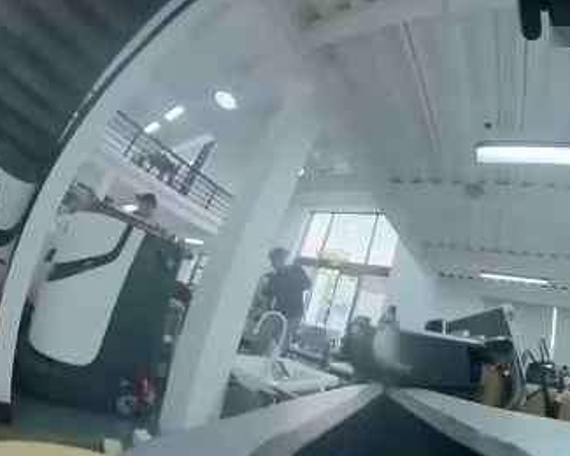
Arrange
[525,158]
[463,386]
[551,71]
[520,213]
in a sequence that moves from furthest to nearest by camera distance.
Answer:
[520,213] → [525,158] → [551,71] → [463,386]

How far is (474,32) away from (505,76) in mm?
382

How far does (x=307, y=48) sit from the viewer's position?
1.629 m

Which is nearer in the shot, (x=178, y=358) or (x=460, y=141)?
(x=178, y=358)

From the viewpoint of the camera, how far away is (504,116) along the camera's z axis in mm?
1453

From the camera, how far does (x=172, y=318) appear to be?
5.893 feet

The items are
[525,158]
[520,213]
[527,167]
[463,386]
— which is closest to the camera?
[463,386]

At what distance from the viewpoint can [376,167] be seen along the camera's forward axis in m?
2.567

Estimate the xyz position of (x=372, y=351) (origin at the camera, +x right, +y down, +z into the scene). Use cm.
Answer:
(4.2, 6.5, 12.4)

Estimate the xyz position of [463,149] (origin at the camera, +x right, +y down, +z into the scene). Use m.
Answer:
(1.513, -0.743, 1.937)

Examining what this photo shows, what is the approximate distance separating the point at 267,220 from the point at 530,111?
1.972 metres

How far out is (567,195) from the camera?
5.311 feet

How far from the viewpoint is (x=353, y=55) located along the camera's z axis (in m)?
1.711

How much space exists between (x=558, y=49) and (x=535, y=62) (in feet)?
0.544

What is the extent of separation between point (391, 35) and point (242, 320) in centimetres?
192.6

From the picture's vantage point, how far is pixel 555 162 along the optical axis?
1173 millimetres

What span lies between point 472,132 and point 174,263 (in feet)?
7.689

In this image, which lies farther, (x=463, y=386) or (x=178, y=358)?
(x=178, y=358)

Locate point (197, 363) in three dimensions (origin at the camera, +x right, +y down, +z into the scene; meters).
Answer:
(-0.444, 0.618, 1.219)

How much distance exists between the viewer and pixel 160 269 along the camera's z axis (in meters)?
1.541

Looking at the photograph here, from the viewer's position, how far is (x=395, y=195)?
2.998m

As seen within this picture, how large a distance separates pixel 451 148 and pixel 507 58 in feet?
3.203

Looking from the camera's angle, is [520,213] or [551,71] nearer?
[551,71]
